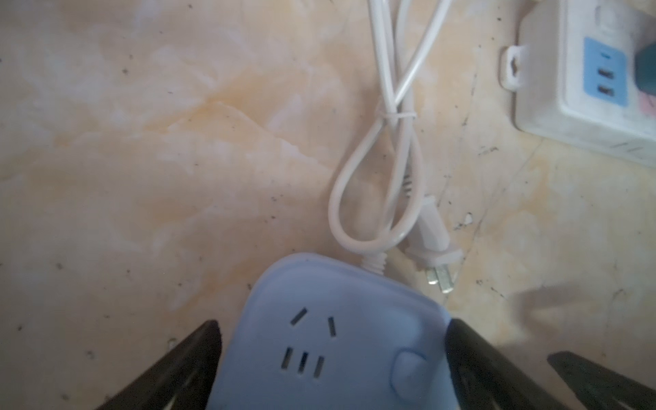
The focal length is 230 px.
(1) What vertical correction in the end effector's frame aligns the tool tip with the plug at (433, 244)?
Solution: Up: 2.4 cm.
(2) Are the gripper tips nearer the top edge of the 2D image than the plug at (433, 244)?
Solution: No.
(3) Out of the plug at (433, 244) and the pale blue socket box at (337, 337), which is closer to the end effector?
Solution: The pale blue socket box.
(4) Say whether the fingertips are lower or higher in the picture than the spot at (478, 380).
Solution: Higher.
